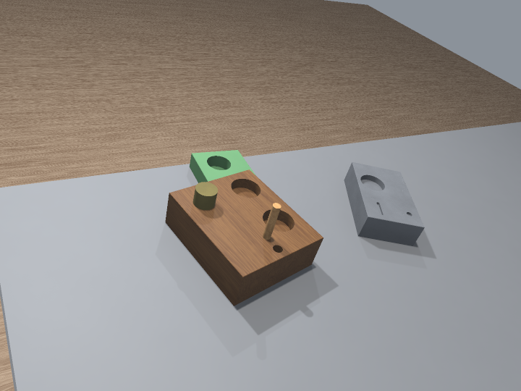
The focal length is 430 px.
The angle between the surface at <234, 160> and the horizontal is 1 deg.
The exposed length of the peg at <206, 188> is 1 inch.
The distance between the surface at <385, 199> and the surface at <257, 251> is 11 inches.
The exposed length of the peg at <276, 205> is 2 inches.
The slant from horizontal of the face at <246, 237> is 0 deg.
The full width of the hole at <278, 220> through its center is 2 inches.
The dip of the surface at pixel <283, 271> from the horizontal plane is 90 deg.
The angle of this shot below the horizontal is 37 deg.
